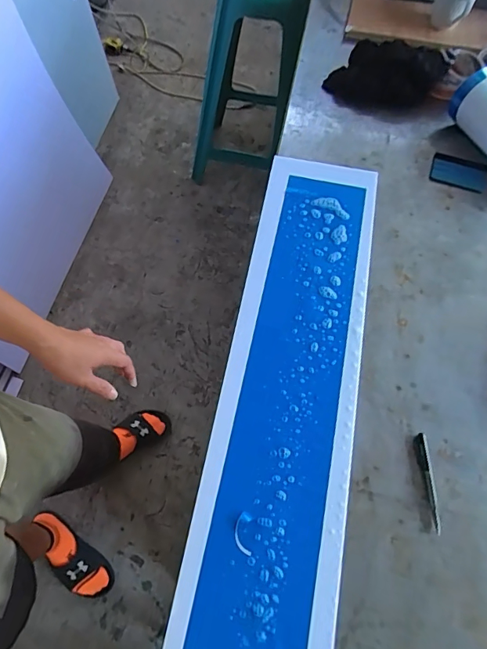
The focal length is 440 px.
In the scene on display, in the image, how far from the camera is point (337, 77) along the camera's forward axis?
99.8 centimetres

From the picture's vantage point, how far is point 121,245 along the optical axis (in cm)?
162.0

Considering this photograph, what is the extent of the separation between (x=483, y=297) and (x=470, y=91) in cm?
42.6

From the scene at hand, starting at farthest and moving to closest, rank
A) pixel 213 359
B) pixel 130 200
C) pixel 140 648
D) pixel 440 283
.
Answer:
1. pixel 130 200
2. pixel 213 359
3. pixel 140 648
4. pixel 440 283

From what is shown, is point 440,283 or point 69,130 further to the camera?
point 69,130

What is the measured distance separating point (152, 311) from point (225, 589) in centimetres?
109.1

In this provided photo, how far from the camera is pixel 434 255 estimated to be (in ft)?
2.740

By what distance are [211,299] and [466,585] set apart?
3.719 feet

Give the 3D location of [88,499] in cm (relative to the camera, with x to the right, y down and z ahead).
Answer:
(-46.6, 51.9, 123.8)

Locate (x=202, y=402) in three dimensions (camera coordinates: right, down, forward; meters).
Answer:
(-0.148, 0.253, 1.426)

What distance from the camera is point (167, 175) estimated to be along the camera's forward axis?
179.3cm

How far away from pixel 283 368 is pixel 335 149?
19.69 inches

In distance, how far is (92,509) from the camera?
1232 mm

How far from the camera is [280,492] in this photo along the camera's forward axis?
0.625m

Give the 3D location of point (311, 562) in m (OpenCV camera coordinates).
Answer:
(0.080, 0.309, 0.593)

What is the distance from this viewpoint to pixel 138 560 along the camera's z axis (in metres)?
1.207

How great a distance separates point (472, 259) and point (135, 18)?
6.876ft

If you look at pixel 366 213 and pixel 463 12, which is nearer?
pixel 366 213

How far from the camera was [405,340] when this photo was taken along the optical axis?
2.482 feet

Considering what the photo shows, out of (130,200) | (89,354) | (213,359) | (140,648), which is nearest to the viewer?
(89,354)

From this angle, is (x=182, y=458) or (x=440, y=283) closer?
(x=440, y=283)

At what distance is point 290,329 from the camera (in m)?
0.734

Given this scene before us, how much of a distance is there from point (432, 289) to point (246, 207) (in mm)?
1044
